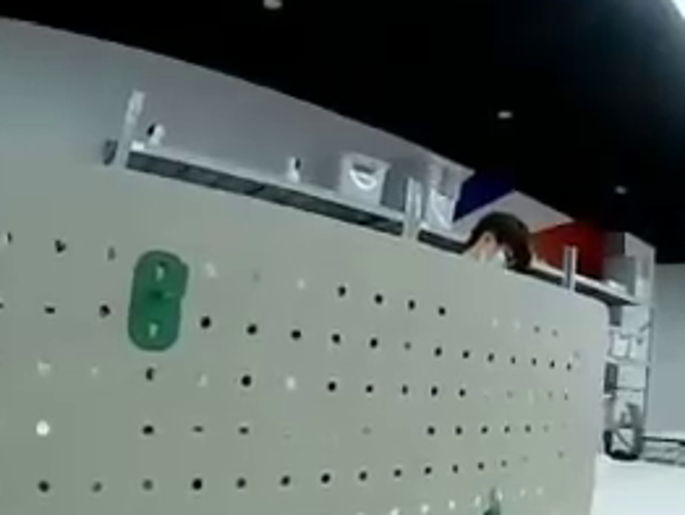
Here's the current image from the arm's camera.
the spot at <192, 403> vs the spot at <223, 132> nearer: The spot at <192, 403>.
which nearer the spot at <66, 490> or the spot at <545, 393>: The spot at <66, 490>.
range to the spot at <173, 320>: 0.253 m.
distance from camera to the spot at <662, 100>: 2.945 m.
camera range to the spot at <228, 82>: 2.988 m.
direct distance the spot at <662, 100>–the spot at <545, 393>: 3.297 m.
